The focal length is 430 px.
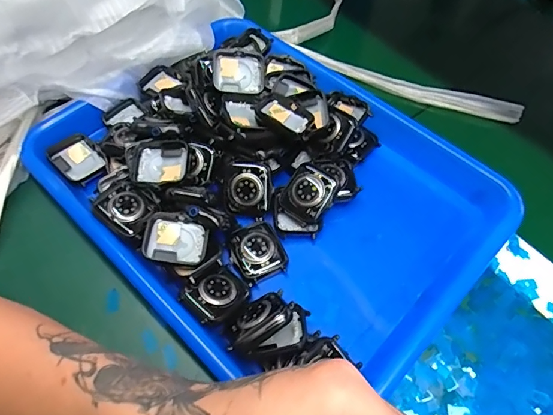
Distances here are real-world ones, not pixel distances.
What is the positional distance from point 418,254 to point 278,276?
0.354 feet

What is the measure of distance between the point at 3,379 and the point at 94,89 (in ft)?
0.83

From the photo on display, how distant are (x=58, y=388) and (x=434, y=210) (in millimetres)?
281

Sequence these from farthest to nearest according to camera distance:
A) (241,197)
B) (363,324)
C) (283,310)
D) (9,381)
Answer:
(241,197)
(363,324)
(283,310)
(9,381)

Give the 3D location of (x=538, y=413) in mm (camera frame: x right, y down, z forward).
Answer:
(163, 128, 267)

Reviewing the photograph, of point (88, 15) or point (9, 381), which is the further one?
point (88, 15)

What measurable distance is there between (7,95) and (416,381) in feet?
1.22

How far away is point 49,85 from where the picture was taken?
36.1 centimetres

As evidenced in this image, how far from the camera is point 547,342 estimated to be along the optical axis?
292mm

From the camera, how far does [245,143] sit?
0.33 metres

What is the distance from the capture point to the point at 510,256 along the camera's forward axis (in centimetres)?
32.6

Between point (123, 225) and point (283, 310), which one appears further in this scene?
point (123, 225)

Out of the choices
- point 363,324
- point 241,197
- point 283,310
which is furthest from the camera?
point 241,197

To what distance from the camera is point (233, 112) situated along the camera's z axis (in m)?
0.35

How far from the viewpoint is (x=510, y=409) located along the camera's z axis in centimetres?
26.8

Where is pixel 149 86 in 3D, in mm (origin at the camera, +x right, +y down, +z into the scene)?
(-115, -110, 388)

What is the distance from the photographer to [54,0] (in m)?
0.32

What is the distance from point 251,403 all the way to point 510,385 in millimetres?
199

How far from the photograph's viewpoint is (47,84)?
1.179 ft

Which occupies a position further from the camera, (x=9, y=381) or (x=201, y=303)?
(x=201, y=303)

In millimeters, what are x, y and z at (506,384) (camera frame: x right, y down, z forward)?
(149, 114, 276)

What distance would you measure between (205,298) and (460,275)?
172 mm

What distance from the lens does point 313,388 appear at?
16.0cm
